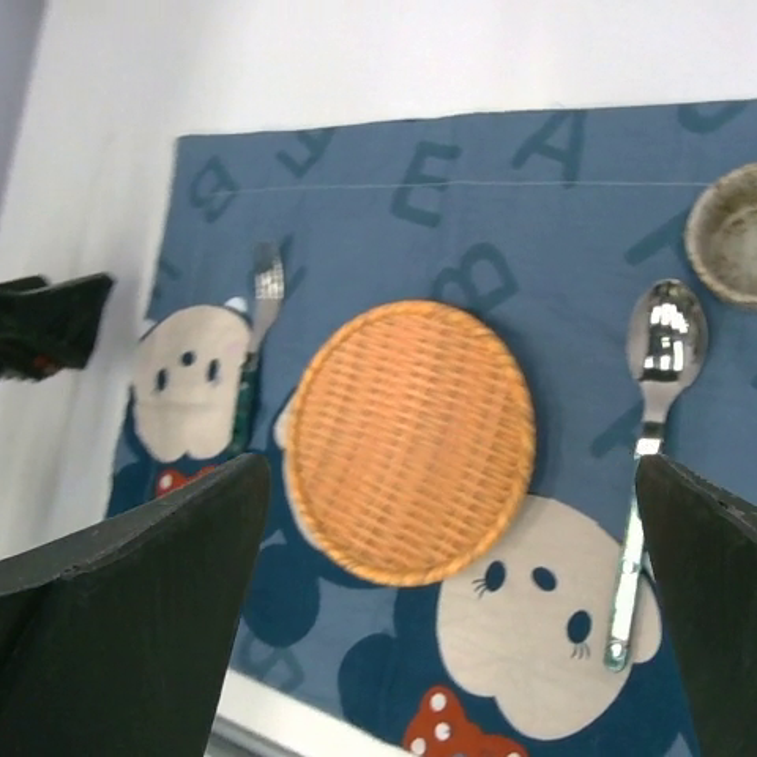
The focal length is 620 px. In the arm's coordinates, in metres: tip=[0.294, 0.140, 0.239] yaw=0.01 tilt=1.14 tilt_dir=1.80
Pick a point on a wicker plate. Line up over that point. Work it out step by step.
Wicker plate: pixel (409, 440)
Going straight down, the gripper lands at: (623, 496)
Offset right in the image ≈ -0.136 m
Offset up in the image ≈ 0.037 m
Image right, in the arm's axes = (cos(yaw), sin(yaw)) = (cos(0.01), sin(0.01)) = (1.000, 0.010)
Image up, in the arm's axes = (-sin(yaw), cos(yaw)) = (-0.010, 1.000)
Move = offset right × image right + offset up × image up = -0.136 × (1.000, 0.010) + 0.037 × (-0.010, 1.000) = (-0.136, 0.036) m
Target = tip + move = (0.294, 0.140) + (-0.136, 0.036) = (0.158, 0.176) m
Length of the move = √((-0.136)² + 0.036²) = 0.141 m
Already lined up (within 0.02 m)? 0.141 ≥ 0.02, so no
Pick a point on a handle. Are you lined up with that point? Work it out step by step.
Handle: pixel (251, 369)
Going straight down, the gripper lands at: (623, 496)
Offset right in the image ≈ -0.276 m
Offset up in the image ≈ 0.098 m
Image right, in the arm's axes = (cos(yaw), sin(yaw)) = (cos(0.01), sin(0.01)) = (1.000, 0.010)
Image up, in the arm's axes = (-sin(yaw), cos(yaw)) = (-0.010, 1.000)
Move = offset right × image right + offset up × image up = -0.276 × (1.000, 0.010) + 0.098 × (-0.010, 1.000) = (-0.277, 0.095) m
Target = tip + move = (0.294, 0.140) + (-0.277, 0.095) = (0.017, 0.235) m
Length of the move = √((-0.277)² + 0.095²) = 0.293 m
Lined up (within 0.02 m)? 0.293 ≥ 0.02, so no
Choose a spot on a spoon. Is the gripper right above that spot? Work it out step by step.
Spoon: pixel (667, 330)
Going straight down, the gripper lands at: (623, 496)
Offset right in the image ≈ 0.032 m
Offset up in the image ≈ 0.086 m
Image right, in the arm's axes = (cos(yaw), sin(yaw)) = (cos(0.01), sin(0.01)) = (1.000, 0.010)
Image up, in the arm's axes = (-sin(yaw), cos(yaw)) = (-0.010, 1.000)
Move = offset right × image right + offset up × image up = 0.032 × (1.000, 0.010) + 0.086 × (-0.010, 1.000) = (0.031, 0.086) m
Target = tip + move = (0.294, 0.140) + (0.031, 0.086) = (0.325, 0.226) m
Length of the move = √(0.031² + 0.086²) = 0.091 m
Lined up (within 0.02 m)? 0.091 ≥ 0.02, so no
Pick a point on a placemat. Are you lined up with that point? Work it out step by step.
Placemat: pixel (535, 221)
Going straight down, the gripper lands at: (623, 496)
Offset right in the image ≈ -0.045 m
Offset up in the image ≈ 0.172 m
Image right, in the arm's axes = (cos(yaw), sin(yaw)) = (cos(0.01), sin(0.01)) = (1.000, 0.010)
Image up, in the arm's axes = (-sin(yaw), cos(yaw)) = (-0.010, 1.000)
Move = offset right × image right + offset up × image up = -0.045 × (1.000, 0.010) + 0.172 × (-0.010, 1.000) = (-0.047, 0.172) m
Target = tip + move = (0.294, 0.140) + (-0.047, 0.172) = (0.247, 0.312) m
Length of the move = √((-0.047)² + 0.172²) = 0.178 m
Lined up (within 0.02 m)? 0.178 ≥ 0.02, so no
